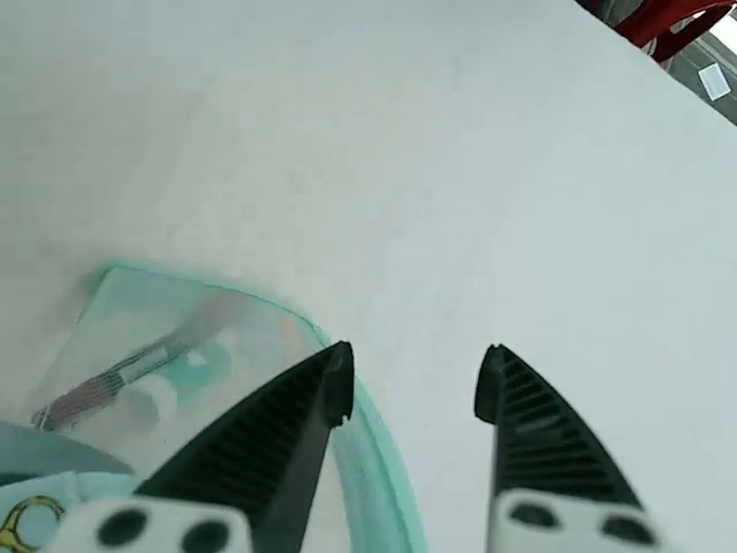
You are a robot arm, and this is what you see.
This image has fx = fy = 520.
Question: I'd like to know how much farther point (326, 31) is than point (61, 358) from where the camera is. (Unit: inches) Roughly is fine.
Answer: 3 inches

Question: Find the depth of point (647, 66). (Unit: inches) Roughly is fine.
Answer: 18 inches

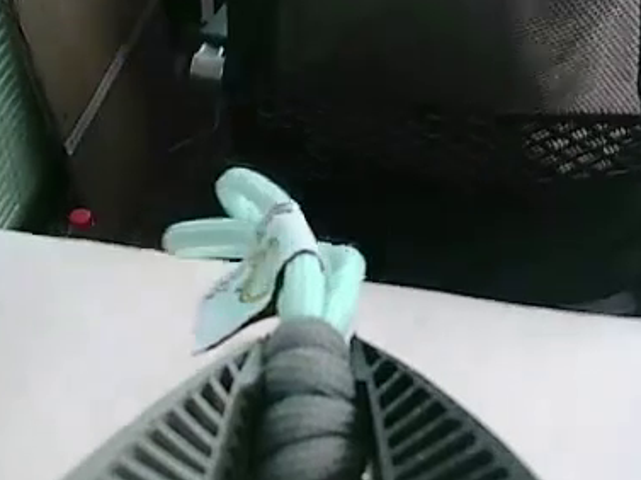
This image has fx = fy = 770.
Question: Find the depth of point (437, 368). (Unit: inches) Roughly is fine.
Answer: 15 inches

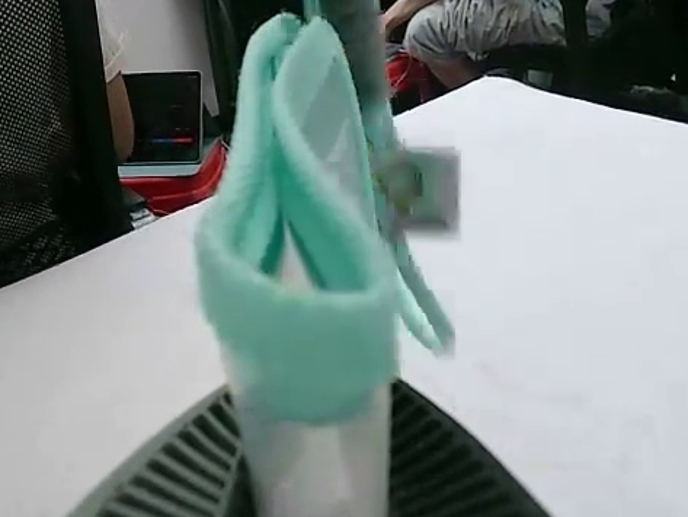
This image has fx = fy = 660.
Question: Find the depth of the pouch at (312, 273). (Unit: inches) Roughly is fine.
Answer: 4 inches

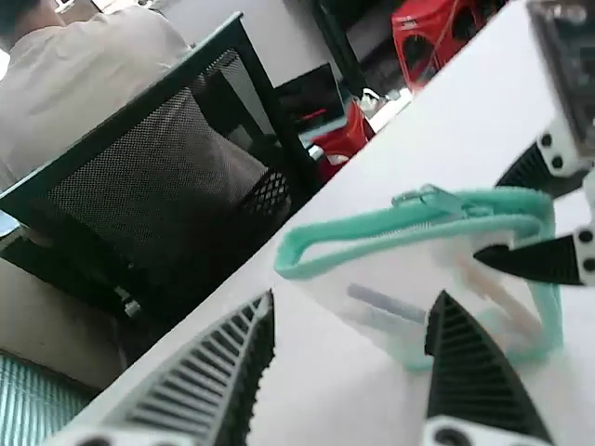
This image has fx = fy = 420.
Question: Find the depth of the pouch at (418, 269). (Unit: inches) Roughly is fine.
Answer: 9 inches

